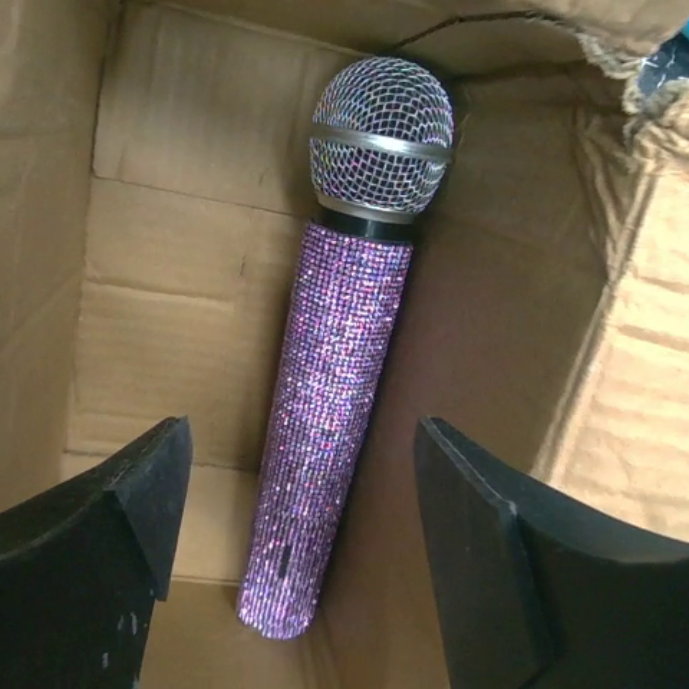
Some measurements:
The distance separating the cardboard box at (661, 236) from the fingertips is 3.8 in.
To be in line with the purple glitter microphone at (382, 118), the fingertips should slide 1.3 in to the right.
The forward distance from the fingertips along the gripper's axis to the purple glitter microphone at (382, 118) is 4.1 in.
